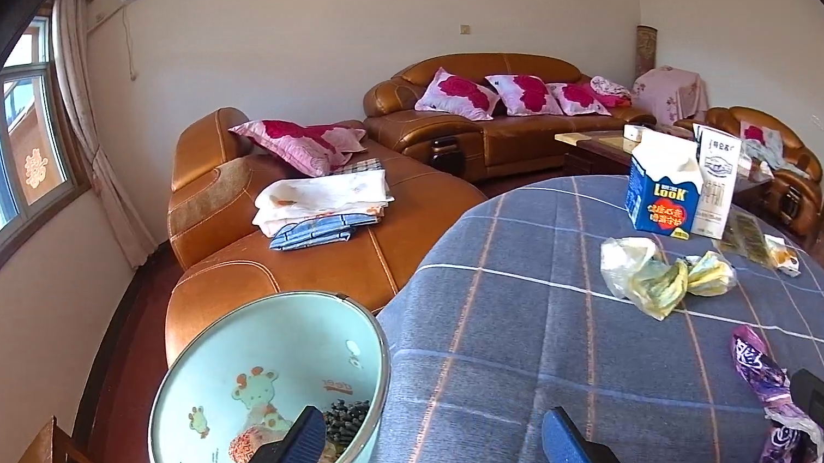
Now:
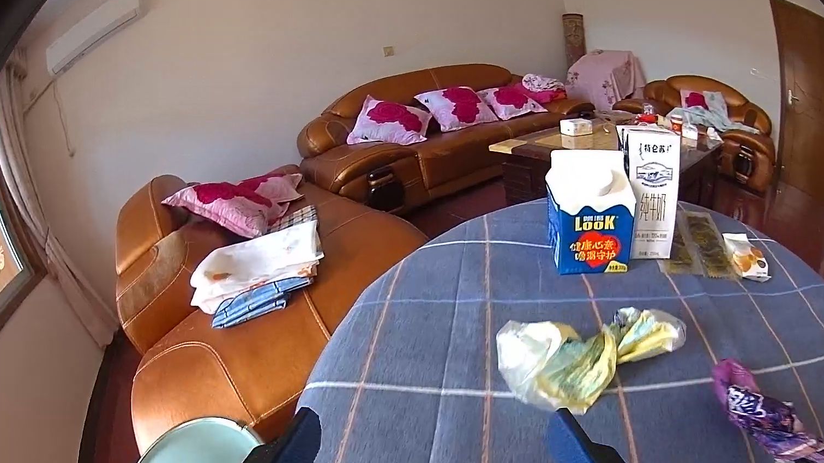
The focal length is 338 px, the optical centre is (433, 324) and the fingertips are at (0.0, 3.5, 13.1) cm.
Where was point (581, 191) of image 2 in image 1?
[663, 163]
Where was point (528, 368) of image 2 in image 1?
[627, 268]
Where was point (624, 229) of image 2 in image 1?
[690, 203]
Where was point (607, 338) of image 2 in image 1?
[681, 266]
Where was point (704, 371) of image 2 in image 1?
[746, 318]
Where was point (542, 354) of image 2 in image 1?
[638, 260]
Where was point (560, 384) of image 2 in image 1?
[647, 291]
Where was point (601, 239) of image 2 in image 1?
[672, 207]
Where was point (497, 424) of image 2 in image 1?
[597, 313]
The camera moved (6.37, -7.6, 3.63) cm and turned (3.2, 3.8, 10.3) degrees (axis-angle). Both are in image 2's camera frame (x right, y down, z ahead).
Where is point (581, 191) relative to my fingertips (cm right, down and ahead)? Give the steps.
Same point in image 1: (663, 163)
Lens distortion: too large to triangulate
Depth: about 24.2 cm
Right of the camera: about 12.1 cm
Down from the camera: about -10.8 cm
Offset = (right, down, depth) - fingertips = (12.1, -10.8, 24.2) - (0.0, 3.5, 13.1) = (12.1, -14.3, 11.1) cm
Between the fingers? no
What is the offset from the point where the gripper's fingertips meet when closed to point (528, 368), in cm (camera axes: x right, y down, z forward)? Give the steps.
Same point in image 1: (627, 268)
Lens distortion: too large to triangulate
Depth: about 18.6 cm
Right of the camera: about 5.4 cm
Down from the camera: about 2.5 cm
Offset = (right, down, depth) - fingertips = (5.4, 2.5, 18.6) - (0.0, 3.5, 13.1) = (5.4, -1.0, 5.5) cm
Between the fingers? no
